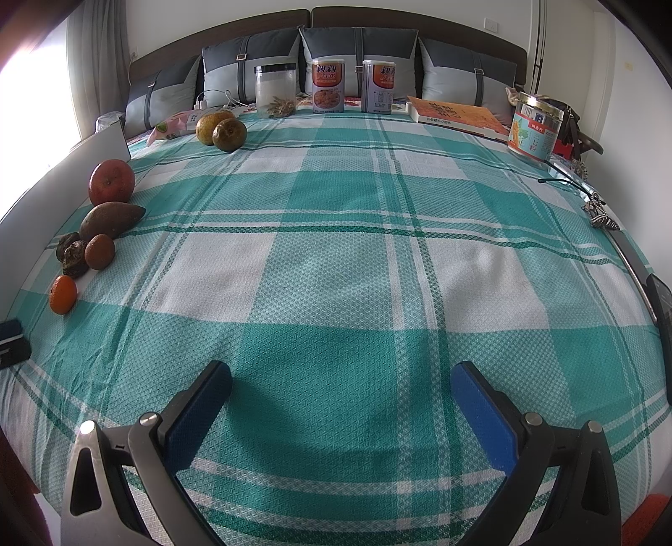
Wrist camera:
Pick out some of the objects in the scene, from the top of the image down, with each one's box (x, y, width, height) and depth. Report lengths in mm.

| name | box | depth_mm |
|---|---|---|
| white cylindrical can | [312, 58, 33, 55] | 357 |
| white cylindrical can | [361, 59, 35, 55] | 387 |
| orange book | [407, 97, 102, 45] | 390 |
| yellow brown fruit | [196, 110, 39, 36] | 299 |
| yellow brown fruit | [213, 119, 34, 33] | 272 |

